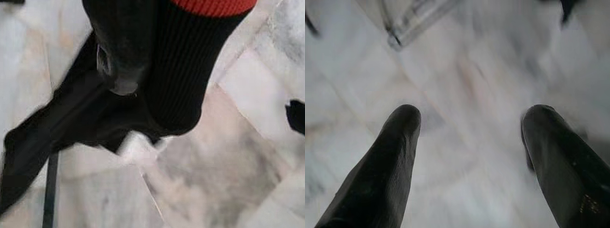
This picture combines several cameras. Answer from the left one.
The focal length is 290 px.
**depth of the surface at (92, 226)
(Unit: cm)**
Maybe 73.2 centimetres.

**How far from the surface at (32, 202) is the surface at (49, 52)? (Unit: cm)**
roughly 36.2 centimetres

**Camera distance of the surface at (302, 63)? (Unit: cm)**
It's about 66.6 centimetres away.

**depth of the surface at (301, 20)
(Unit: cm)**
It's 64.3 centimetres away.

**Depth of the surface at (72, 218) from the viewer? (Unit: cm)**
Somewhere near 72.1 centimetres.

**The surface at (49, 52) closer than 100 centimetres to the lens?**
Yes.

